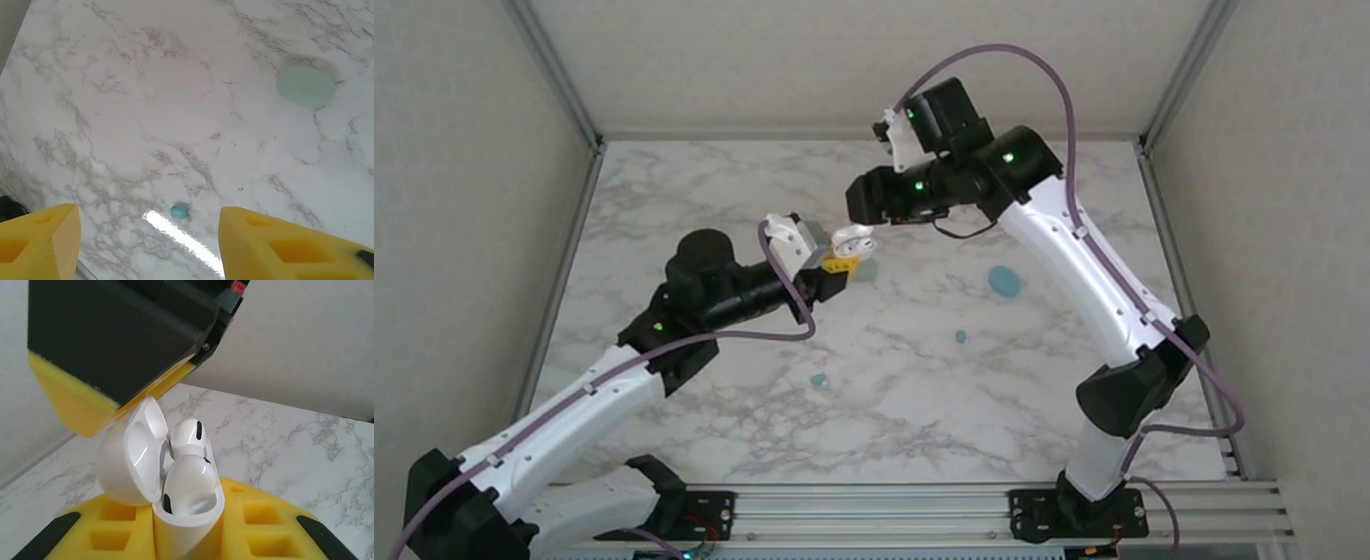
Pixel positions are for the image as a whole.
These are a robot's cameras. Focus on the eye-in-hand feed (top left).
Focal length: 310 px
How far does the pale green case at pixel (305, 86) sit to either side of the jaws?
right 17.8 cm

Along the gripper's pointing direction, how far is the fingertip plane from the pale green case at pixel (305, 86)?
25.3 cm

